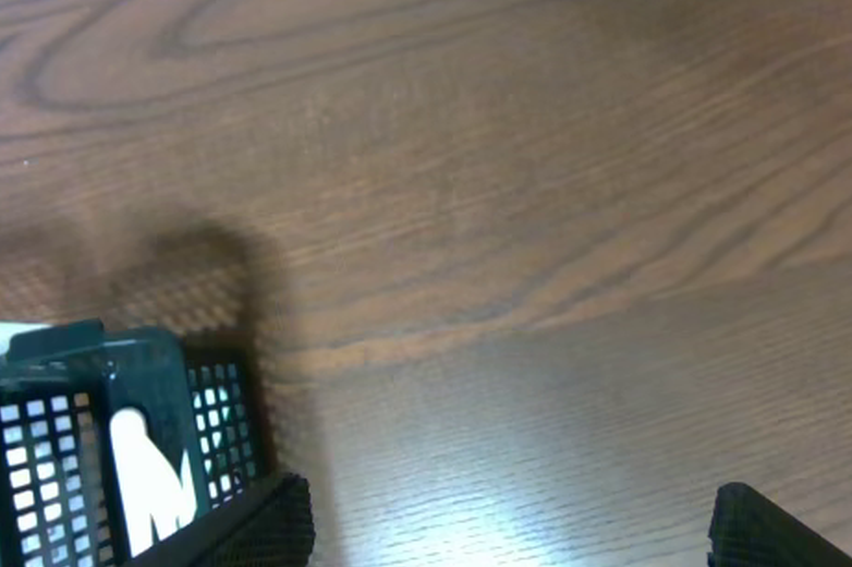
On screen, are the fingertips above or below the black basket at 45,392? Below
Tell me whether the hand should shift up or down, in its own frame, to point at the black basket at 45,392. Down
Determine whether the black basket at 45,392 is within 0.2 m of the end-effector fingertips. No
